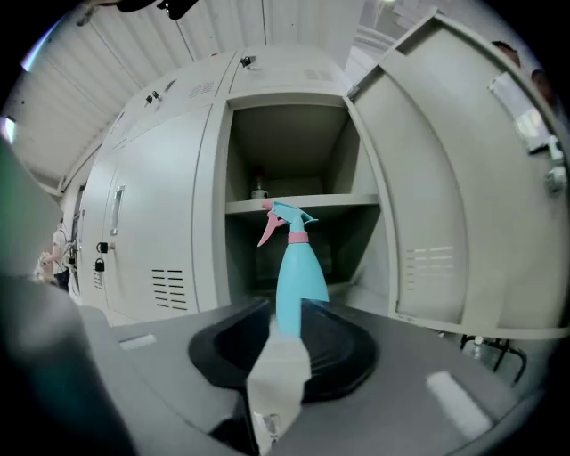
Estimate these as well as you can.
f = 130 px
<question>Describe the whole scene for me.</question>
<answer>A gripper is holding a turquoise spray bottle with a pink trigger in front of a bank of pale grey metal lockers. One locker is open, showing a shelf with a small object on it. Other lockers to the left are closed, with keys or padlocks hanging on them.</answer>
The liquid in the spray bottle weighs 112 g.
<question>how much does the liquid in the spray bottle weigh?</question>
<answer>It weighs 112 g.</answer>
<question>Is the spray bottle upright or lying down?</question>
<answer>The spray bottle is upright.</answer>
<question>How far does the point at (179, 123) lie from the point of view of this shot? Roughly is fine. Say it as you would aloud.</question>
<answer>One hundred eighty-six millimetres</answer>
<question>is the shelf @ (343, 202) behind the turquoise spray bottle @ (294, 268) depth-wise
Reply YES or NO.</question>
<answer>YES</answer>
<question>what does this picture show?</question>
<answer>A wrist or gripper camera view of a spray bottle held between black gripper fingers, facing an open metal locker.</answer>
